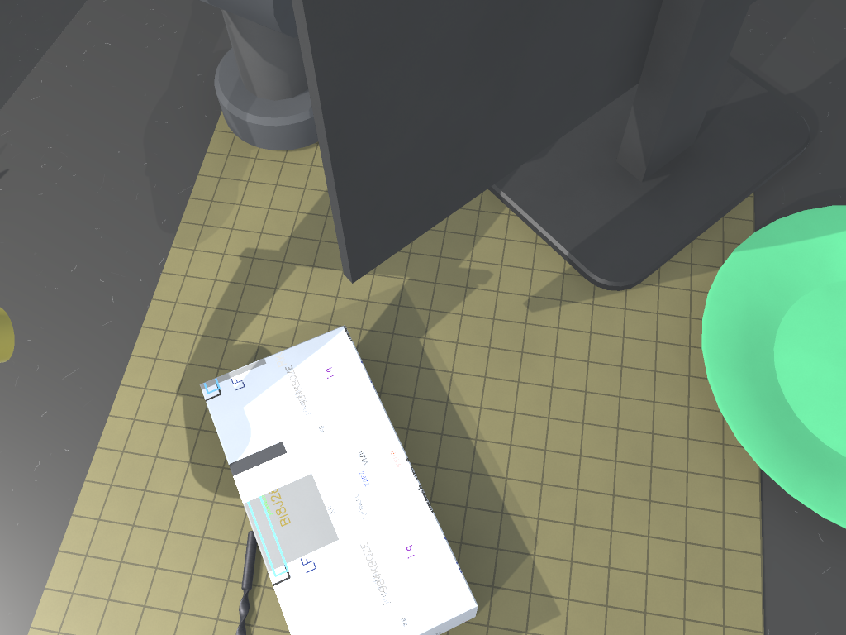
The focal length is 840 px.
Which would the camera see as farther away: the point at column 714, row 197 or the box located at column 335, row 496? point at column 714, row 197
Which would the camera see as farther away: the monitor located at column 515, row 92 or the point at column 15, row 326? point at column 15, row 326
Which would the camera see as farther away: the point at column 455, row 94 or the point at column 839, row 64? point at column 839, row 64
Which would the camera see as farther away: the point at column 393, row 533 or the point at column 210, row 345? point at column 210, row 345
